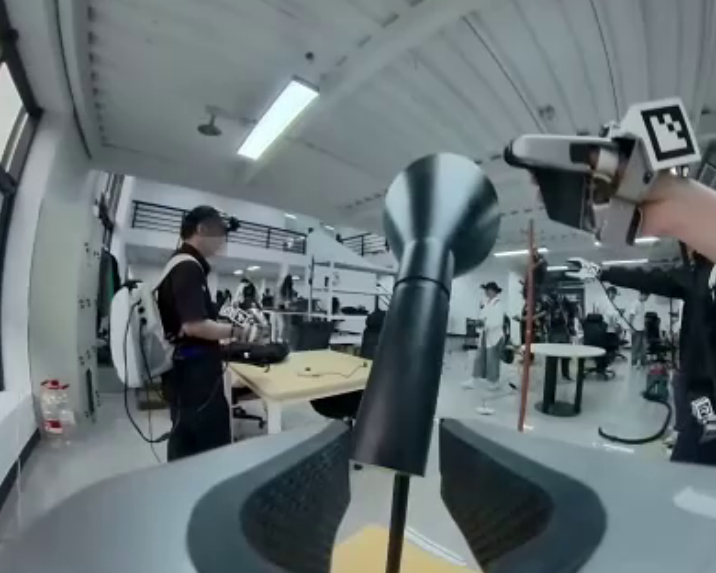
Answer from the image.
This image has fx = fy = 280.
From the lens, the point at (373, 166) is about 3304 mm away.
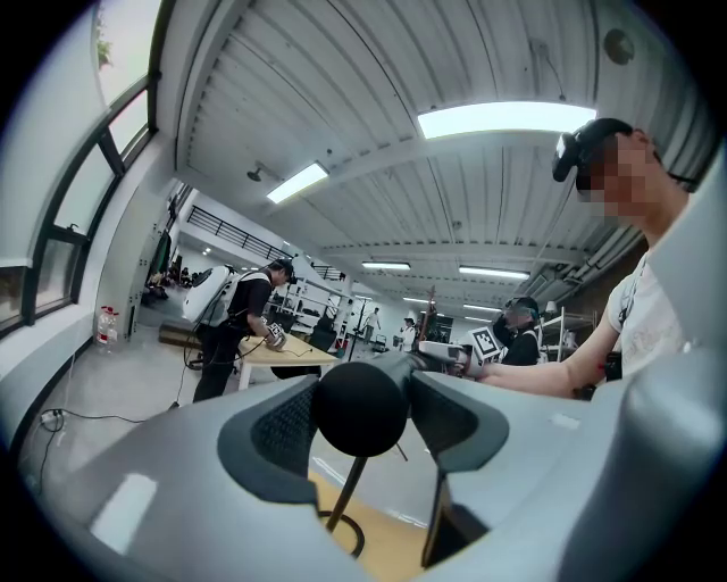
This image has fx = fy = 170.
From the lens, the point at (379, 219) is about 2767 mm away.
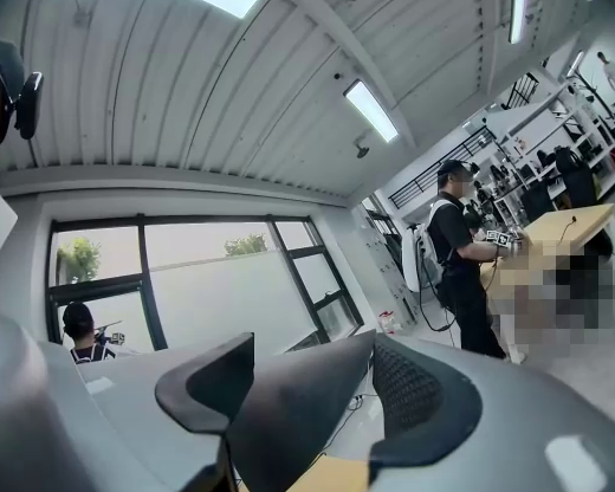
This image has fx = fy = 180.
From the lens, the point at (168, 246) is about 1600 mm away.
